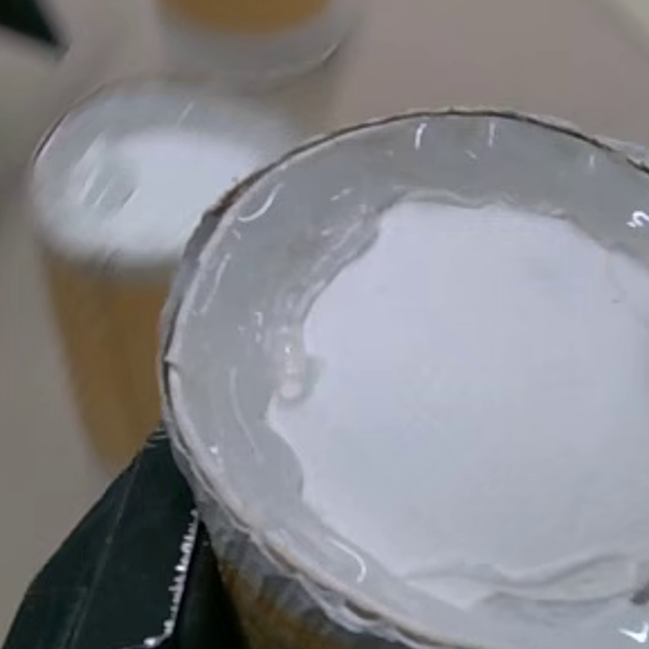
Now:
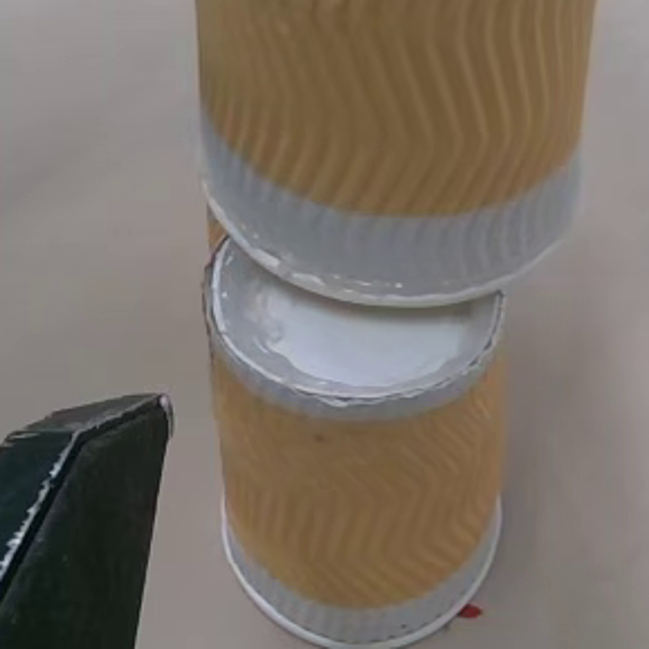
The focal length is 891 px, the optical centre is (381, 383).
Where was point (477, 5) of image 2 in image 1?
moved
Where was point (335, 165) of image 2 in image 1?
moved
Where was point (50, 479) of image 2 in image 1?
on the gripper
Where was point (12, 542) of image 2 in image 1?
on the gripper
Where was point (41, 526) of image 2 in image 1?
on the gripper
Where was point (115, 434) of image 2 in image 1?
on the gripper
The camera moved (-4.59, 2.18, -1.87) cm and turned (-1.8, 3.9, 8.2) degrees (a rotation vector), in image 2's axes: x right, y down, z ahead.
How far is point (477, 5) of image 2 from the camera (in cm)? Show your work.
Match in image 1: it moved, so can't triangulate
Estimated depth ≈ 10.2 cm
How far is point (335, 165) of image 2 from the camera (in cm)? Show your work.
Match in image 1: it moved, so can't triangulate
Estimated depth ≈ 11.8 cm
